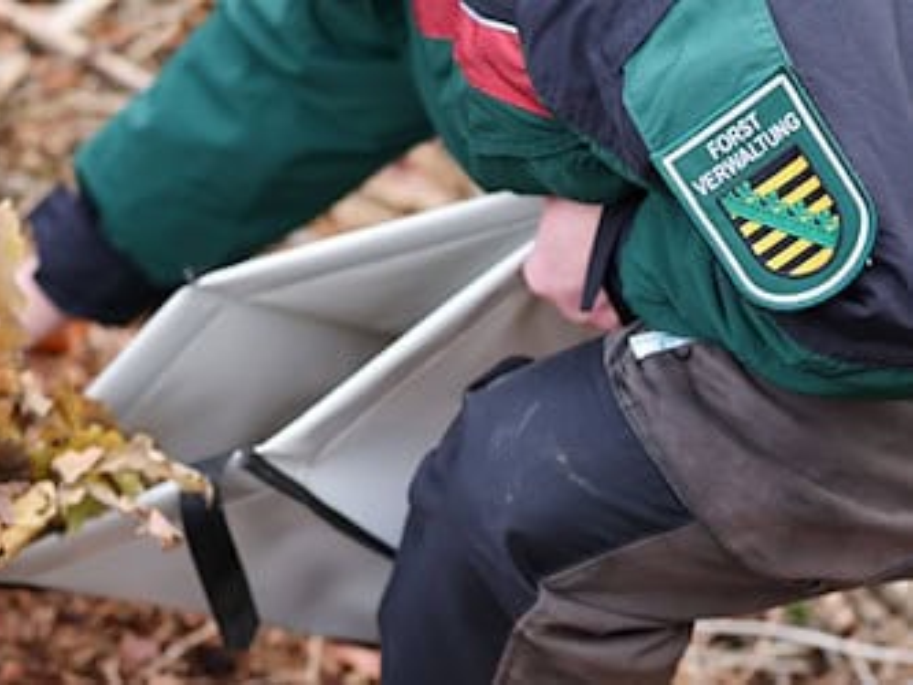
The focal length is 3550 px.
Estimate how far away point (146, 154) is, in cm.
221.9
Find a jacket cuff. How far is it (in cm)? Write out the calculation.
Pixel: (86, 264)
Edge pixels: (39, 204), (132, 319)
Span in the image = sqrt((132 - 39)^2 + (319 - 204)^2) = 148 px
Real span: about 9.5 cm
Distance from the camera = focal length * real span / span in the image = 3550 * 9.5 / 148 = 227.9 cm
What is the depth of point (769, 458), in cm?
183.7
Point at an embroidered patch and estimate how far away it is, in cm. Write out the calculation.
Pixel: (774, 198)
Edge pixels: (725, 110), (832, 294)
Span in the image = sqrt((832 - 725)^2 + (294 - 110)^2) = 213 px
Real span: about 10.5 cm
Distance from the camera = focal length * real span / span in the image = 3550 * 10.5 / 213 = 175.0 cm
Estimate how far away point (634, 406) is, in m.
1.870
